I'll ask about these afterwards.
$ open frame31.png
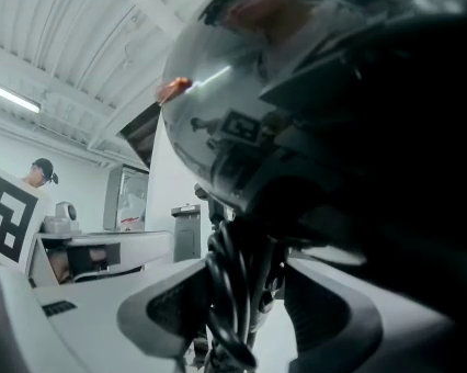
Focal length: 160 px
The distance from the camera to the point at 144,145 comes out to two hundred fifty-five centimetres.
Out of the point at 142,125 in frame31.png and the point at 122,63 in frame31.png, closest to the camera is the point at 122,63 in frame31.png.
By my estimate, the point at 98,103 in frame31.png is one hundred eighty-five centimetres from the camera.
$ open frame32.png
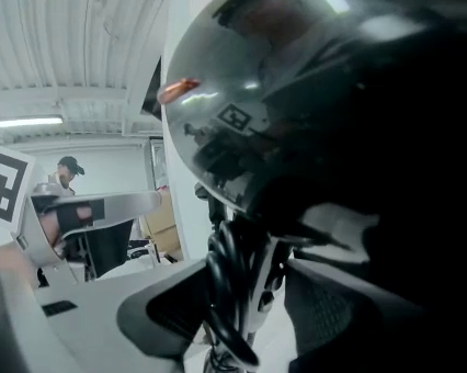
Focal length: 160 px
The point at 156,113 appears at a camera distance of two hundred fifty centimetres.
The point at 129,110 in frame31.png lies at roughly one hundred eighty-seven centimetres from the camera.
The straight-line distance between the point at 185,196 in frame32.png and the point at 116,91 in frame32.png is two hundred fifty-five centimetres.
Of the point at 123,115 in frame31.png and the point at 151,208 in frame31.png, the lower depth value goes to the point at 151,208 in frame31.png.
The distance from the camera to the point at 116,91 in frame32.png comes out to one hundred ninety-three centimetres.
